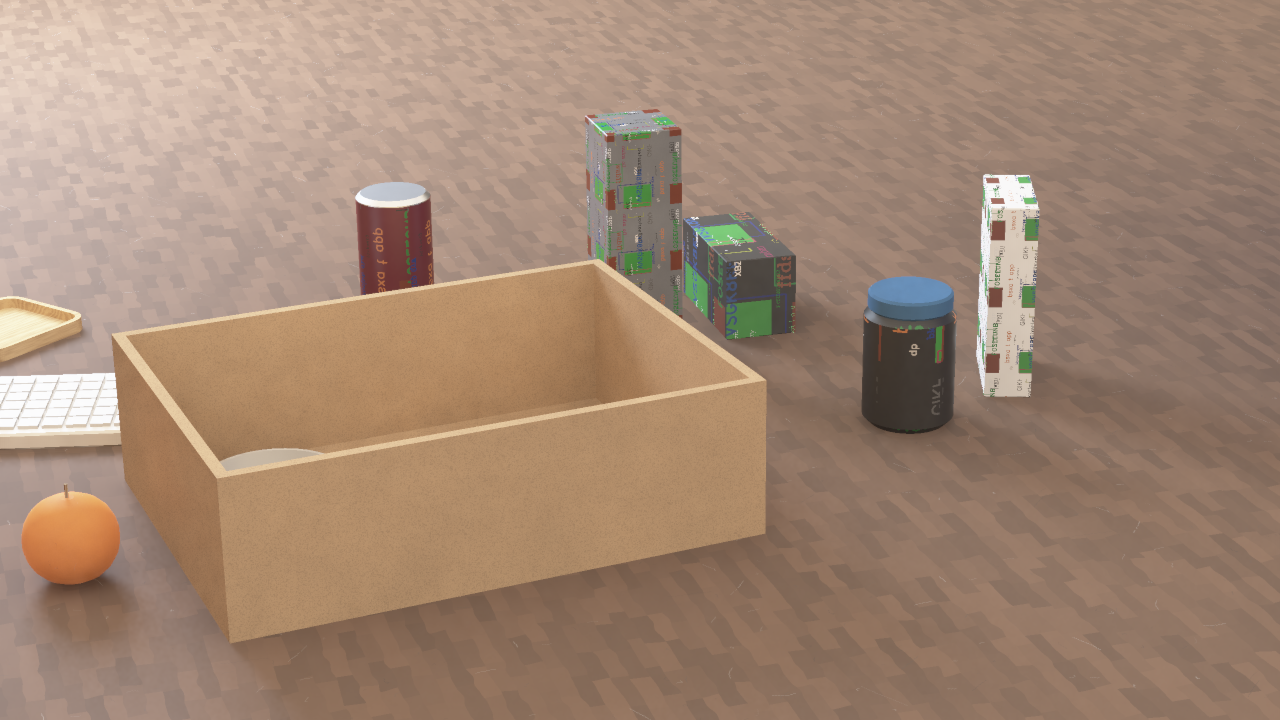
Prompt: Estimate depth: the can at column 394, row 237.
1: 7.1 feet
2: 14.4 feet
Response: 1

Prompt: what depth is the box at column 739, row 275 at
1: 7.1 feet
2: 13.7 feet
3: 51.4 feet
4: 26.5 feet
Response: 1

Prompt: Can you tell me which is farther away, the spot at column 344, row 292 or the jar at column 909, row 355?
1: the jar at column 909, row 355
2: the spot at column 344, row 292
Response: 2

Prompt: The spot at column 986, row 272 is less than 10 feet from camera, true?
1: Yes
2: No
Response: 1

